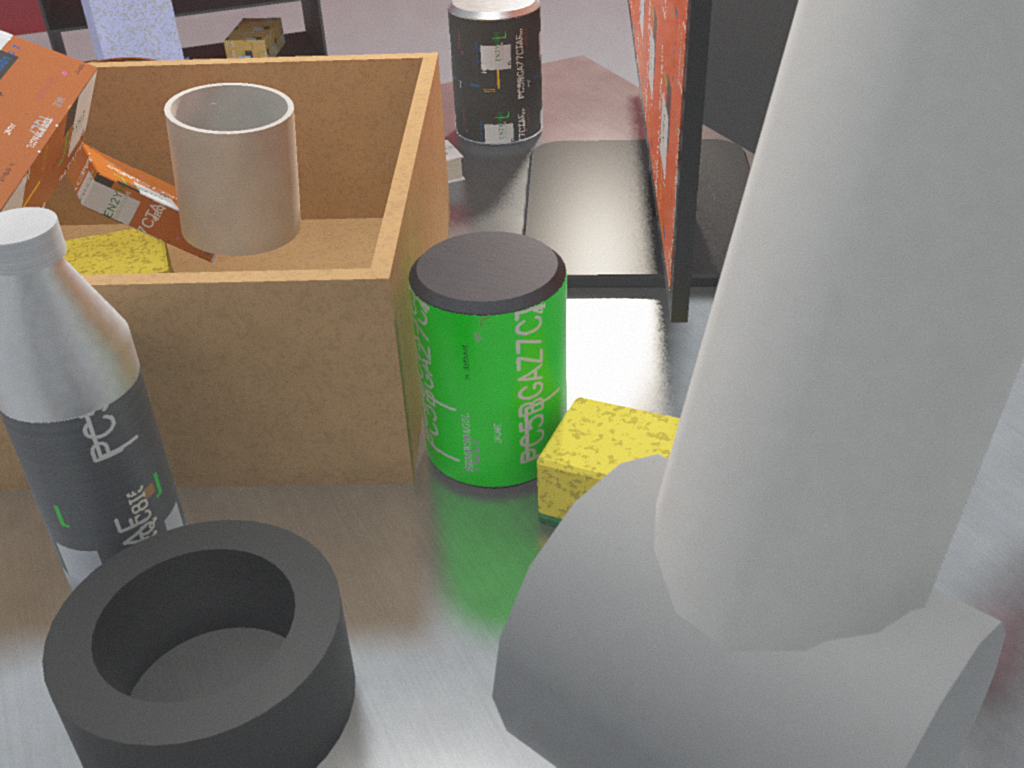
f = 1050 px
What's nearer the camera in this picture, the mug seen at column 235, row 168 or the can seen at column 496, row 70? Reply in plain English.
The mug is nearer the lens.
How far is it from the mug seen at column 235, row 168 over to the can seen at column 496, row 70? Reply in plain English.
I get 30.7 cm.
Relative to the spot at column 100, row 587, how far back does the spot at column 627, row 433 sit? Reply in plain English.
7.9 cm farther.
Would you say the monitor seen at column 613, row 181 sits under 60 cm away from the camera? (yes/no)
no
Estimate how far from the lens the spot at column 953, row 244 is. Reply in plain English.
I'd say 18.8 cm.
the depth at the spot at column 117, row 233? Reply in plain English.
I'd estimate 68.2 cm.
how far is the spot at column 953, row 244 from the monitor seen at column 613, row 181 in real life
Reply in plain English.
Approximately 61.3 cm.
